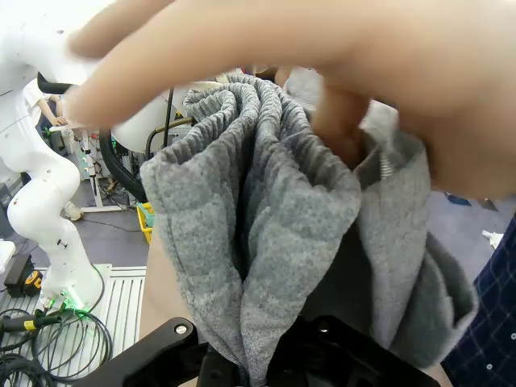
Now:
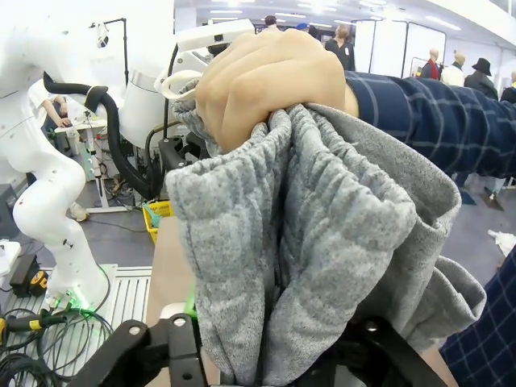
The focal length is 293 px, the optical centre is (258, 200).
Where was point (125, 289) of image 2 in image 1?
[119, 290]
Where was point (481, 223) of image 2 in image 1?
[476, 224]
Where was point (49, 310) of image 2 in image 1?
[43, 310]
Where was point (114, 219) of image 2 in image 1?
[109, 219]
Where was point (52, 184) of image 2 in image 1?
[47, 183]
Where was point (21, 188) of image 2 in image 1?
[15, 187]
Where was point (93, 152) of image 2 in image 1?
[88, 151]
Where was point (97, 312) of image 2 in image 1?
[91, 312]
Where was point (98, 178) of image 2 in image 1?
[93, 177]
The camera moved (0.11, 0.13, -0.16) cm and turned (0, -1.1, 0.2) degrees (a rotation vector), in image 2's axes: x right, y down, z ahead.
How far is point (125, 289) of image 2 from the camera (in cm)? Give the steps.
In image 1: (119, 290)
Lens distortion: too large to triangulate
Depth ≈ 79.0 cm
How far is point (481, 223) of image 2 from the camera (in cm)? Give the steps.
In image 1: (476, 224)
Lens distortion: too large to triangulate
Depth ≈ 238.9 cm
